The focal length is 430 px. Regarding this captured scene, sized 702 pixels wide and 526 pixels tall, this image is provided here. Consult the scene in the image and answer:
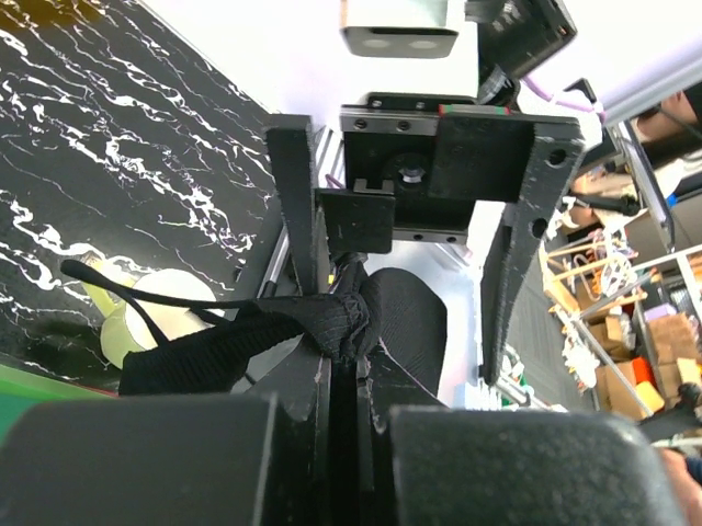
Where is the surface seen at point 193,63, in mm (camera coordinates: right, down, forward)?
(-247, -317, 657)

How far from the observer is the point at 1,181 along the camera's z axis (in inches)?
16.55

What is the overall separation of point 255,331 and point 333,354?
0.060 m

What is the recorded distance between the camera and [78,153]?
1.586 ft

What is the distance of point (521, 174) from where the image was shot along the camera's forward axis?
204mm

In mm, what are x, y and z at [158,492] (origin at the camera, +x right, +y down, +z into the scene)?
(-16, 18, 34)

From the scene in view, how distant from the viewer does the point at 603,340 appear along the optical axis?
142.07 inches

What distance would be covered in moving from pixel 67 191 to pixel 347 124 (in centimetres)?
40.2

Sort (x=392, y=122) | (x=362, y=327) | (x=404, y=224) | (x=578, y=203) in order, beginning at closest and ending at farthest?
(x=362, y=327), (x=392, y=122), (x=404, y=224), (x=578, y=203)

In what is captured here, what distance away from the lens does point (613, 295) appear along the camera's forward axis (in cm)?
336.7

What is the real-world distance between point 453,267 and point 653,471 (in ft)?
3.194

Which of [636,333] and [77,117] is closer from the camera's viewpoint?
[77,117]

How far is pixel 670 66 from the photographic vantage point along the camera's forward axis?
75.8 centimetres

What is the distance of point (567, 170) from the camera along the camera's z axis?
0.183 metres

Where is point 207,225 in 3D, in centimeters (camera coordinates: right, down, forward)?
(-19.3, -5.6, 56.9)

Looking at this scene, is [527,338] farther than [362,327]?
Yes

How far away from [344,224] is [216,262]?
357 millimetres

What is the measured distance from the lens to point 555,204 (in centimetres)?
19.3

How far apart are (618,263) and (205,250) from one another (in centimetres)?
354.1

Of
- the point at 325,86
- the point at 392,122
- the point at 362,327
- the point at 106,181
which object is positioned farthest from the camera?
the point at 325,86

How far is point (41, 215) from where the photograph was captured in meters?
0.434

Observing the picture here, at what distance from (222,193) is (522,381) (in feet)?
8.016

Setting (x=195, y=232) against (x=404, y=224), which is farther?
(x=195, y=232)
